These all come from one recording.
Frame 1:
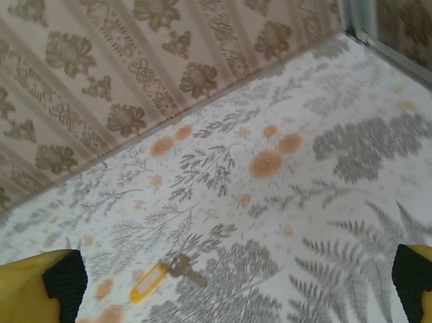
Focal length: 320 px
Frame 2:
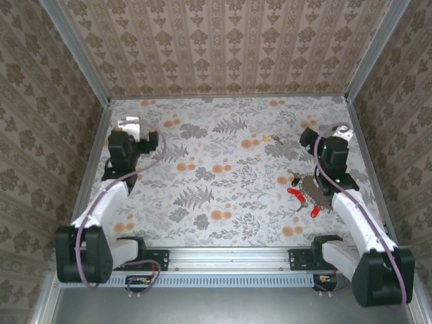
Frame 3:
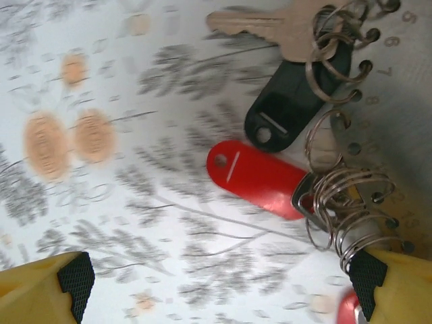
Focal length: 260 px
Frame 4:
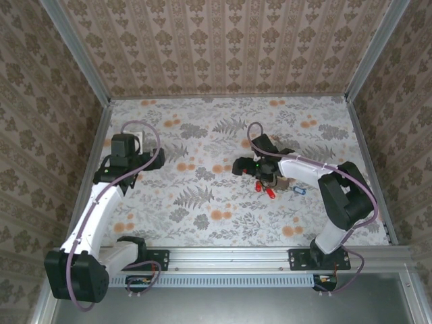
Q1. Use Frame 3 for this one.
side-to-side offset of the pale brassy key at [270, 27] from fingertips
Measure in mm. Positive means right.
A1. 19

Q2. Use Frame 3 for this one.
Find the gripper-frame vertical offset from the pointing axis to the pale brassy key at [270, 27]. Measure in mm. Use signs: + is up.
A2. 76

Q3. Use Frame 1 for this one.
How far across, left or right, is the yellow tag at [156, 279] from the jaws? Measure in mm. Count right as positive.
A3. -85

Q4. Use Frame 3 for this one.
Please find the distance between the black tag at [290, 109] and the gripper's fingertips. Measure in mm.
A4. 61

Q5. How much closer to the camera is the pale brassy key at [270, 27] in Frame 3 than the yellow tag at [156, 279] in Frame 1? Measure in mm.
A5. 241

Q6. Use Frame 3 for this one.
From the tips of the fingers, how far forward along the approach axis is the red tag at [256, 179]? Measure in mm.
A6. 26

